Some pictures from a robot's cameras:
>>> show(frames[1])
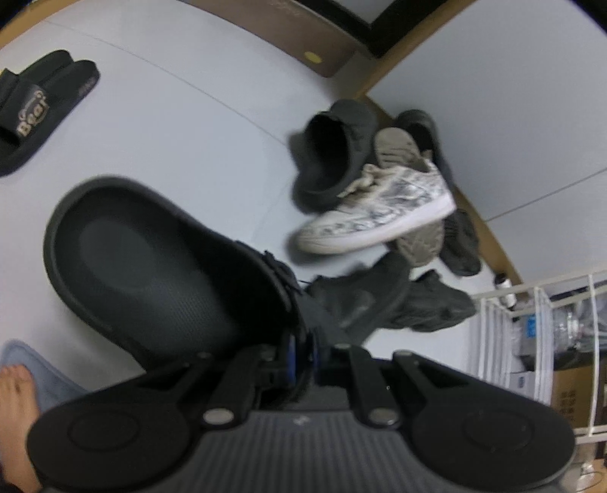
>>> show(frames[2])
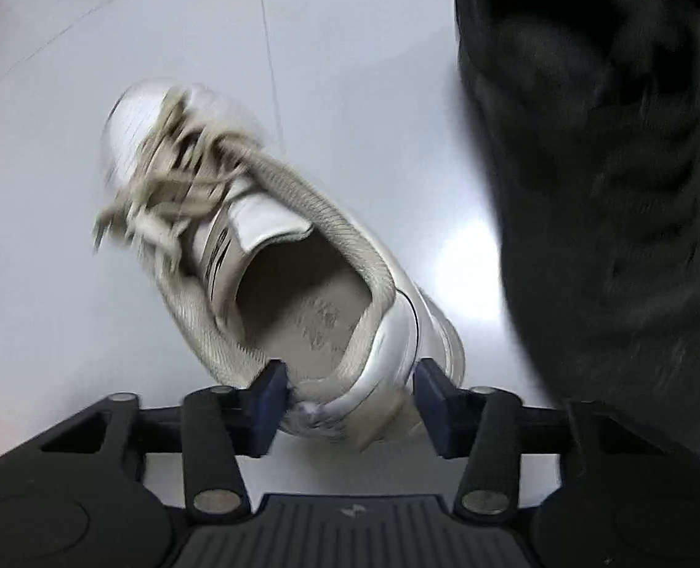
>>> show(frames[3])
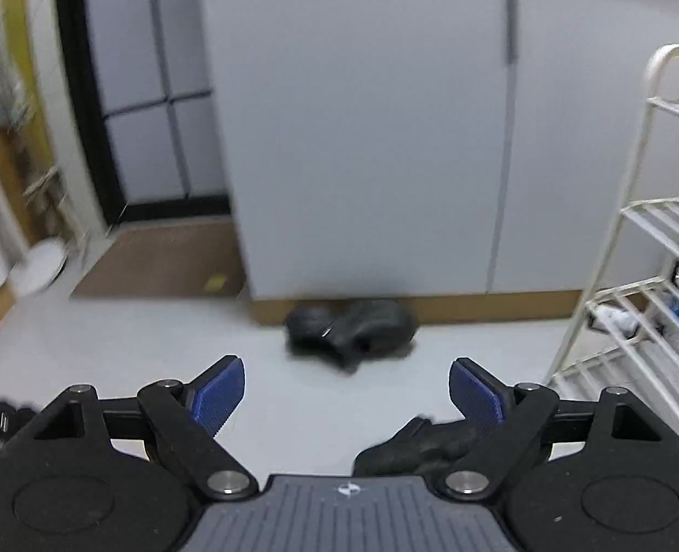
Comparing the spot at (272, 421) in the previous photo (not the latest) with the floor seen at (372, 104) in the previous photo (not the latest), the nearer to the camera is the spot at (272, 421) in the previous photo (not the latest).
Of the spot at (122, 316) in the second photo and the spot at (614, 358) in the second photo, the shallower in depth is the spot at (614, 358) in the second photo.
